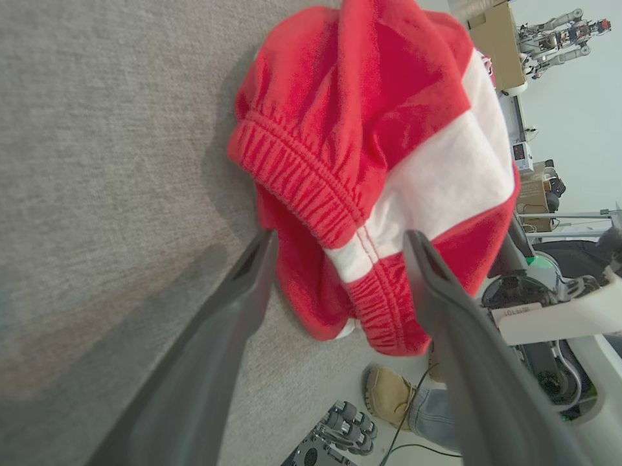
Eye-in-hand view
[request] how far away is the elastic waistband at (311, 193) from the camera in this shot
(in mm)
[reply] Approximately 102 mm.
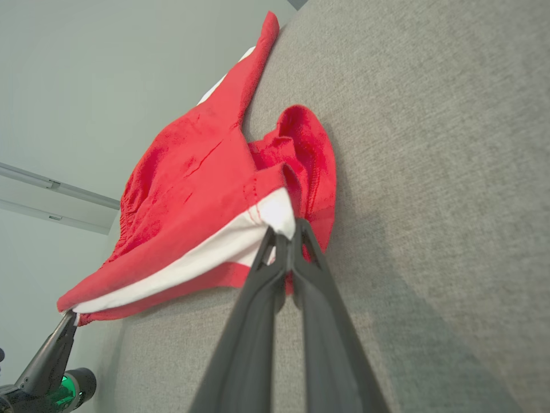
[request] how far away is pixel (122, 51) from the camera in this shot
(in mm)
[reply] Approximately 607 mm.
